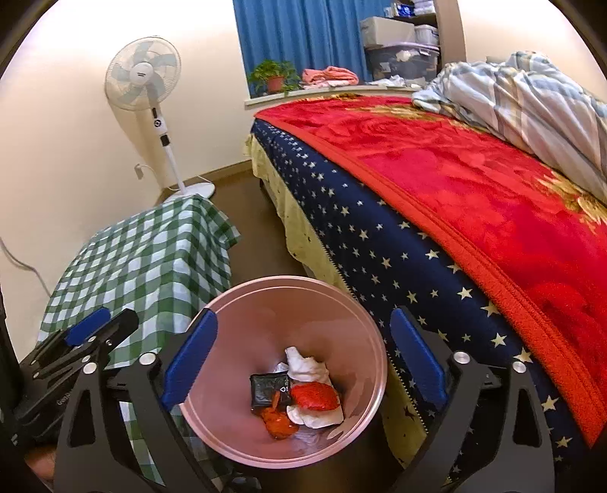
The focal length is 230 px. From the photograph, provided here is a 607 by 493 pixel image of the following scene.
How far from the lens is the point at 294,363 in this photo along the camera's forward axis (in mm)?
386

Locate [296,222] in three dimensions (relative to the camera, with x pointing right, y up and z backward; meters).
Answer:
(-0.013, 0.053, -0.453)

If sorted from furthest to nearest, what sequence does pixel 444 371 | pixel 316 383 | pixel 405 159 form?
pixel 316 383 → pixel 405 159 → pixel 444 371

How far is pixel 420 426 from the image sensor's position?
159 millimetres

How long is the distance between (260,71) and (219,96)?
16.46 inches

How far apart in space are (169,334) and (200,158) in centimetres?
145.7

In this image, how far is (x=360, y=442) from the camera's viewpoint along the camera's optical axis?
0.346 meters

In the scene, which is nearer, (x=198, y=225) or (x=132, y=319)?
(x=132, y=319)

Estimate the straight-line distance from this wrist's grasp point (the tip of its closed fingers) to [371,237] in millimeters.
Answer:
113

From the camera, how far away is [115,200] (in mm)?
797

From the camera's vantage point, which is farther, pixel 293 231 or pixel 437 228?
pixel 293 231

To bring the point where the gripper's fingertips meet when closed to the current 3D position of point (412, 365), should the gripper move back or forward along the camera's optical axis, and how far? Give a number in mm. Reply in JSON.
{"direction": "back", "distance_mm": 48}

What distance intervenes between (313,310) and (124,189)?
115.2 cm

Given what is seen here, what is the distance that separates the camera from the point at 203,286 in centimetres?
39.1

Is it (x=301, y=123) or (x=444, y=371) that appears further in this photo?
(x=301, y=123)

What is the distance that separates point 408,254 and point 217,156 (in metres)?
1.576

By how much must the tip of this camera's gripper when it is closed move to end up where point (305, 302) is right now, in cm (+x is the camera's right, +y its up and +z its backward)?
(0.2, -3.9, -20.0)

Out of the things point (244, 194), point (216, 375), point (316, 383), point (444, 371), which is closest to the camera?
point (444, 371)

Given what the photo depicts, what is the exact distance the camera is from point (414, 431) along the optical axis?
16.8 centimetres

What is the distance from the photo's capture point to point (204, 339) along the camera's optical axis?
0.293ft

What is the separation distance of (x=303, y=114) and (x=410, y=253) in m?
0.583

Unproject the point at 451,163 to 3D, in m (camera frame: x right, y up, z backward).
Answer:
(0.173, 0.100, -0.219)

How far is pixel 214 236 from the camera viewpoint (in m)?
0.579

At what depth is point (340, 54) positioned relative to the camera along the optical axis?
166.9cm

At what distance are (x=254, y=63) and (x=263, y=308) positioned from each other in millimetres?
2122

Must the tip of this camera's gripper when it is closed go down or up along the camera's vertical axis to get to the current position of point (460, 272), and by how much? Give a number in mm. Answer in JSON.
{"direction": "up", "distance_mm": 21}

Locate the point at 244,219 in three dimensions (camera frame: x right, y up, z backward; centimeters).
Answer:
(-29.4, 15.2, -113.5)
